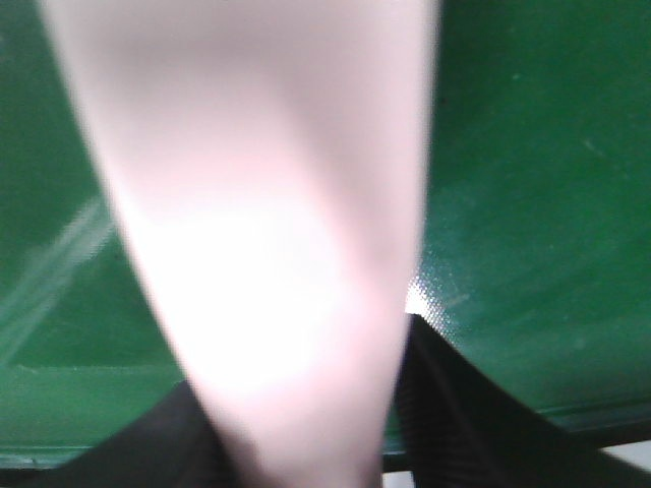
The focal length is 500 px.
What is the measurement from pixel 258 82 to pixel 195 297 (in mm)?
35

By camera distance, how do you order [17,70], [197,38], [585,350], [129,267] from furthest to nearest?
[585,350]
[129,267]
[17,70]
[197,38]

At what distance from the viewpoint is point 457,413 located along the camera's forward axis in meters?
0.08

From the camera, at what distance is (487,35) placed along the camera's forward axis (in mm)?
110

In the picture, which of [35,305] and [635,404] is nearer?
[35,305]

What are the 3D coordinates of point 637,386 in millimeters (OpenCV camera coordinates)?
(108, 56, 175)

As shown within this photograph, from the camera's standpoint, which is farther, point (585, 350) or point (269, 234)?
point (585, 350)

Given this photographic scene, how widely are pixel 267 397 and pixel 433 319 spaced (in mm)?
75

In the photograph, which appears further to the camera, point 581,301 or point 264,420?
point 581,301

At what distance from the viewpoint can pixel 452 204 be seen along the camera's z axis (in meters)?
0.14

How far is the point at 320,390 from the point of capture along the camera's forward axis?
0.08 meters

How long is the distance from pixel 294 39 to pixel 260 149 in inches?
0.64

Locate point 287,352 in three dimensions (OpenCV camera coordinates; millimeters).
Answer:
(-6, 19, 77)

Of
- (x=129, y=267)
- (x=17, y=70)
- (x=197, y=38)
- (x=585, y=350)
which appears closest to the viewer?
(x=197, y=38)

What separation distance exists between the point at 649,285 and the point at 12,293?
0.19 metres

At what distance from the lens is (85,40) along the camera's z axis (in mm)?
80

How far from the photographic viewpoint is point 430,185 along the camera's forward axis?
0.433 ft

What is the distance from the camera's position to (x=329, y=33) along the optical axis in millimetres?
70

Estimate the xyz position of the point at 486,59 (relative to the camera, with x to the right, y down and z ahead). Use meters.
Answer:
(0.036, -0.038, 0.114)

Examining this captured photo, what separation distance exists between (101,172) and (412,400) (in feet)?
0.29

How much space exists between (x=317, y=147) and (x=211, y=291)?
2.7 cm

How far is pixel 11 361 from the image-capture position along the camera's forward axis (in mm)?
154

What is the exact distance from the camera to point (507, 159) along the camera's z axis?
12.9 centimetres
